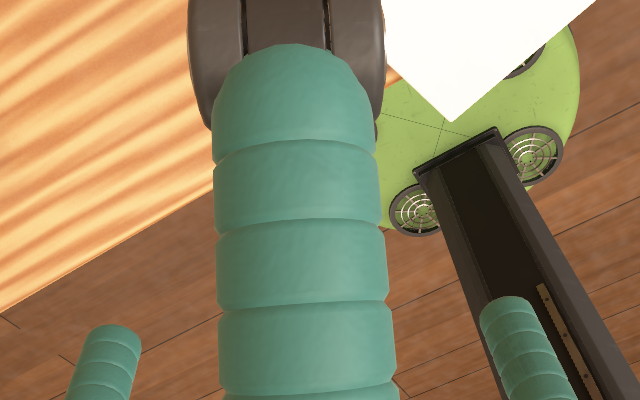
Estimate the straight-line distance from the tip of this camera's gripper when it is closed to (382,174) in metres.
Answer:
0.988

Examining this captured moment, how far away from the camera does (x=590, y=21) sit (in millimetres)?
1203

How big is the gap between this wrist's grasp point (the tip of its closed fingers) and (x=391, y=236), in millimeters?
1407

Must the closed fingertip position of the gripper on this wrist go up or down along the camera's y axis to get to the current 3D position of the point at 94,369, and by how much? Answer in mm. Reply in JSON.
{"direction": "down", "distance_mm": 30}

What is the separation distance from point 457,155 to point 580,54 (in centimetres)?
42.1

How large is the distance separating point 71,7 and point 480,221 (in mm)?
718

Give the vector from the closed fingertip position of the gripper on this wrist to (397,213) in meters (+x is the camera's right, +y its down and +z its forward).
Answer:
(0.160, 0.019, 1.041)

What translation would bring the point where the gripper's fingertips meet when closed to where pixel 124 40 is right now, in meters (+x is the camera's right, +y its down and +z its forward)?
(-0.124, -0.112, 0.245)

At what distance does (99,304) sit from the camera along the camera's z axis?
1.610m

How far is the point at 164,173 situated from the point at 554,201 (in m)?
1.269

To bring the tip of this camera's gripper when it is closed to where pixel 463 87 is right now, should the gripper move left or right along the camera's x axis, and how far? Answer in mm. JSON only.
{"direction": "right", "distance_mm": 104}

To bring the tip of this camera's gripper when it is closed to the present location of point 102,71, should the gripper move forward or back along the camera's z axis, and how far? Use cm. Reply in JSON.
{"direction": "forward", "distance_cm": 25.6}

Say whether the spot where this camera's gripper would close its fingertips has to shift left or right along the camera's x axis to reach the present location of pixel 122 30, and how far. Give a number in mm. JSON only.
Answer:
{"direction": "left", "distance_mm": 124}

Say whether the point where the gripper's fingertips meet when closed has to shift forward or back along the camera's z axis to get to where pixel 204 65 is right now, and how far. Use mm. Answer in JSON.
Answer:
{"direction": "back", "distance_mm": 86}

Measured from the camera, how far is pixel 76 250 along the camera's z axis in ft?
1.576

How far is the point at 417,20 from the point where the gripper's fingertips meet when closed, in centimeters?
28.1

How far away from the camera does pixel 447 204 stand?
1000 mm

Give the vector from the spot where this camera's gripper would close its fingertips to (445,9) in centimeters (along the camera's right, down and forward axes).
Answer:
(8.4, -13.1, 24.0)

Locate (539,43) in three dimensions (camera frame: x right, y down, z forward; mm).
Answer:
(148, -105, 390)

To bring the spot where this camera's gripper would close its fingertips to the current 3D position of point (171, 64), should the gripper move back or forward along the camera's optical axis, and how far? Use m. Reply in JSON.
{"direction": "forward", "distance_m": 0.256}
